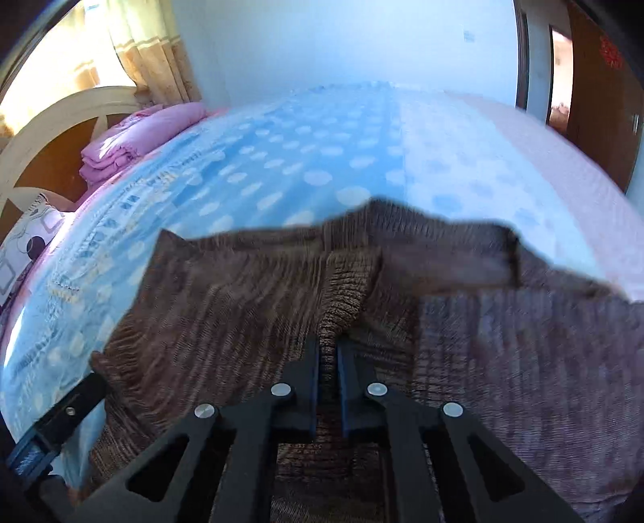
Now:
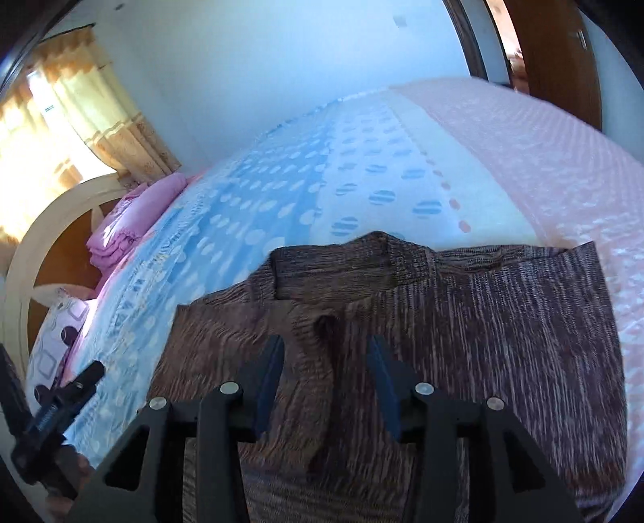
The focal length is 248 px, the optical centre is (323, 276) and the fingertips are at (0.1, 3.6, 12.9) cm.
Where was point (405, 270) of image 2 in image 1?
[530, 273]
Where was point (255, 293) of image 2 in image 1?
[336, 244]
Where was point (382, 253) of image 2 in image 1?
[502, 248]
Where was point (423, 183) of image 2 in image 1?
[517, 192]
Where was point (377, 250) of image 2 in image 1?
[499, 244]
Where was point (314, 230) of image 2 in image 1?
[410, 193]
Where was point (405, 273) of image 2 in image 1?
[530, 276]
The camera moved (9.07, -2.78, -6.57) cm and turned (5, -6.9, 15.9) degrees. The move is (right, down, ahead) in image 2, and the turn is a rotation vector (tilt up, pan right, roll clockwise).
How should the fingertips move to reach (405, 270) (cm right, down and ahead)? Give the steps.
In image 1: (530, 273)
Lens distortion: too large to triangulate
Estimated depth ≈ 17.4 cm
Right of the camera ≈ 6.0 cm
Down from the camera ≈ -0.5 cm
From the fingertips = (right, down, depth) - fingertips = (6.0, -0.5, 17.4) - (0.1, 3.6, 12.9) = (5.9, -4.1, 4.5) cm
Between the fingers? no
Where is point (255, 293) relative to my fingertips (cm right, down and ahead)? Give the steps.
In image 1: (336, 244)
Lens distortion: small
Corrected for the turn = (336, 244) rotated by (-5, 6.9, -15.9) degrees = (359, 259)
Shift in x = 359 - 255 = 104 px
Pixels from centre = 359 - 323 = 36 px
Depth = (focal length · move right - pixels from centre · move ahead) / shift = (248 · 9.07 - 36 · (-6.57)) / 104 = (2249.36 - (-236.52)) / 104 = 2485.88 / 104 = 23.9 cm
Right of the camera ≈ -6.7 cm
Down from the camera ≈ 1.6 cm
From the fingertips = (right, down, depth) - fingertips = (-6.7, 1.6, 23.9) - (0.1, 3.6, 12.9) = (-6.8, -2.0, 11.0) cm
Between the fingers? no
